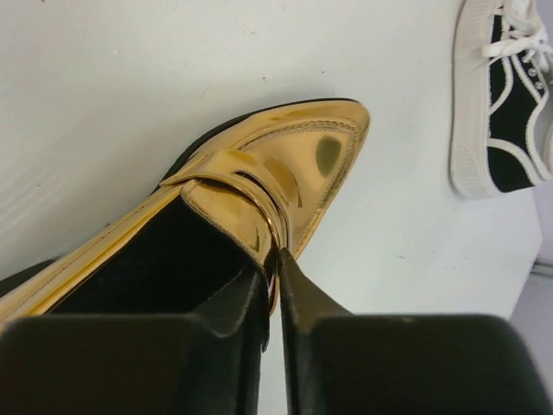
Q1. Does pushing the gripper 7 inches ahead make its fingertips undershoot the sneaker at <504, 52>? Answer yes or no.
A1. yes

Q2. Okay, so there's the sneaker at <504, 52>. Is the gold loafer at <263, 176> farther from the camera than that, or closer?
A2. closer

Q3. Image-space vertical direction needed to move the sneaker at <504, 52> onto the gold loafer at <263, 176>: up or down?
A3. down

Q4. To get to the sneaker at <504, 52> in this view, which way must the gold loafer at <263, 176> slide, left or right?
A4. right

